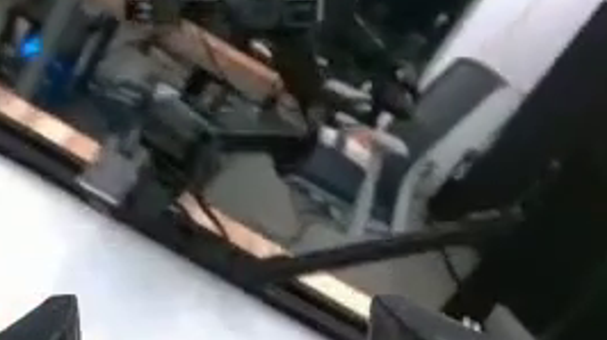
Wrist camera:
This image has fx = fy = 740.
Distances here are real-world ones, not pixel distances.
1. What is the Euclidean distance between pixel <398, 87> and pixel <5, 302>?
167 centimeters.
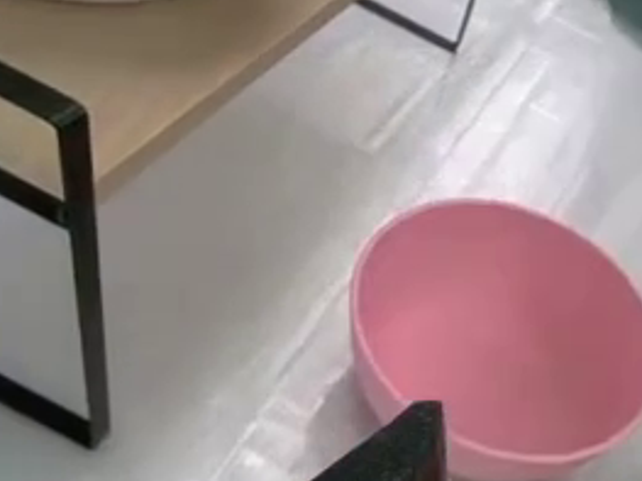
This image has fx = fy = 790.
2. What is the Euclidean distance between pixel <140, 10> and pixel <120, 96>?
5 centimeters.
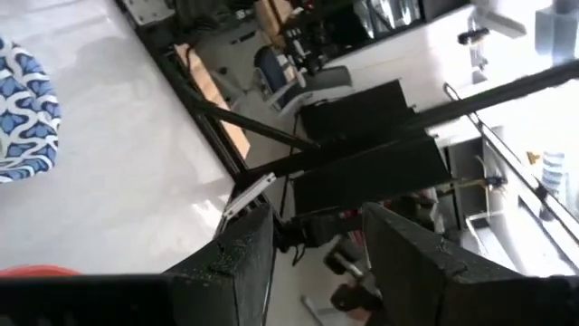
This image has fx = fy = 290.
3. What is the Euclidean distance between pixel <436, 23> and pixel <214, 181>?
456 centimeters.
